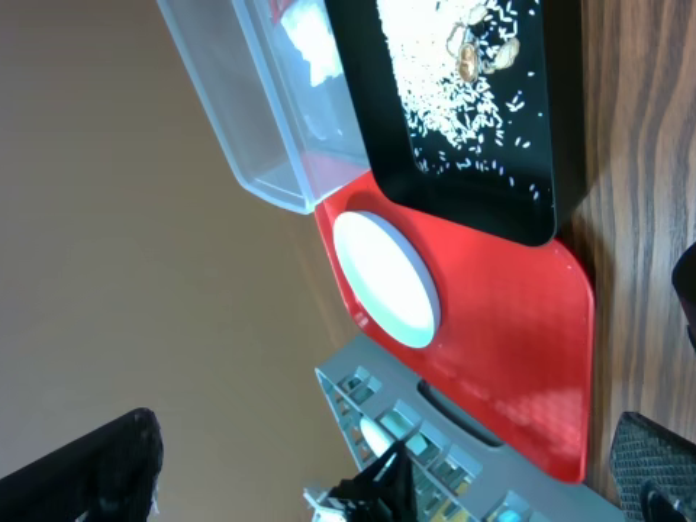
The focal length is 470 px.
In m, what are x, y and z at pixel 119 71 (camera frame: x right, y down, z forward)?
(-0.302, -0.251, 0.645)

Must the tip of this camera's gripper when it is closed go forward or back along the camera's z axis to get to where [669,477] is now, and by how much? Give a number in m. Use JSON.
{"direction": "back", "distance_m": 0.023}

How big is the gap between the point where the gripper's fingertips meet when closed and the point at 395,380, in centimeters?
57.4

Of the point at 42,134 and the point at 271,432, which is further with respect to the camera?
the point at 271,432

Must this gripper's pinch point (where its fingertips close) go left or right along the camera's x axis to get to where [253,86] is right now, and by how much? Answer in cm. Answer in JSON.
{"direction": "left", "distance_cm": 10.9}

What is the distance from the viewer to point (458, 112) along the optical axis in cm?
34.1

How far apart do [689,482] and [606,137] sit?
237mm

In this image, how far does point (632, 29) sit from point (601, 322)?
0.649 feet

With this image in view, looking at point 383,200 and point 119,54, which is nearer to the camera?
point 383,200

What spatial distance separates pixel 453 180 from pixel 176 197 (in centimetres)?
48.6

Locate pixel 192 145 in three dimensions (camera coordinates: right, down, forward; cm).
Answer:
(-23.0, -17.2, 71.9)

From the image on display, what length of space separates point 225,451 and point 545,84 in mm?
863

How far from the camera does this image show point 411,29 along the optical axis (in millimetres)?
338

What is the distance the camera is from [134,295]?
0.73m

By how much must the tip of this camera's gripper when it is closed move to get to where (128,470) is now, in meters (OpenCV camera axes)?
(-0.047, 0.003, -0.008)

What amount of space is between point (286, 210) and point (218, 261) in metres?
0.14

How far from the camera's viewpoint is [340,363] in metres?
0.72

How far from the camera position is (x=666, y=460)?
0.07m

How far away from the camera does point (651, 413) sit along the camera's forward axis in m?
0.33

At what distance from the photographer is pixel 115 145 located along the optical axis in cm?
66.7

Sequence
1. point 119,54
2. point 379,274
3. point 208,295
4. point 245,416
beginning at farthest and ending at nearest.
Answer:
point 245,416, point 208,295, point 119,54, point 379,274

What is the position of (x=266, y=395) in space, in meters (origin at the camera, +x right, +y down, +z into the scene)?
(-0.154, 0.255, 0.910)

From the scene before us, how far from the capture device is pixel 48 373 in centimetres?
70.0

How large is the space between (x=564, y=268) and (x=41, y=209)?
64.2 cm

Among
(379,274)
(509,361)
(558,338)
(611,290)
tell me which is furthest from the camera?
(379,274)

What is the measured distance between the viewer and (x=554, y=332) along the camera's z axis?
370 millimetres

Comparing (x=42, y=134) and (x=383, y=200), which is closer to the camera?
(x=383, y=200)
